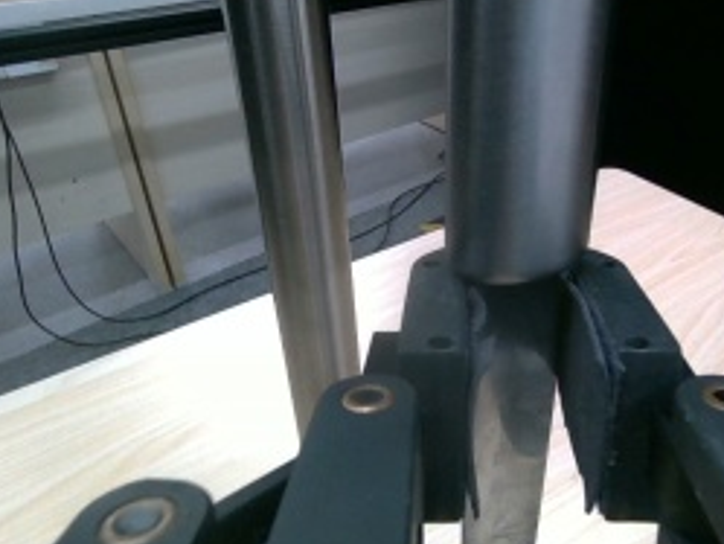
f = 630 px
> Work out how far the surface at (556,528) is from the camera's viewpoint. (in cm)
~35 centimetres
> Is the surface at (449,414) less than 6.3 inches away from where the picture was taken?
yep
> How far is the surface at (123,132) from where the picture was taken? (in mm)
~1389 millimetres
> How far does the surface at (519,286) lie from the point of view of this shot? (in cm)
~9 centimetres
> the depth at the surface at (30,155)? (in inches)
~52 inches
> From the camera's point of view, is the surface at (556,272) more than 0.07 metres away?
yep
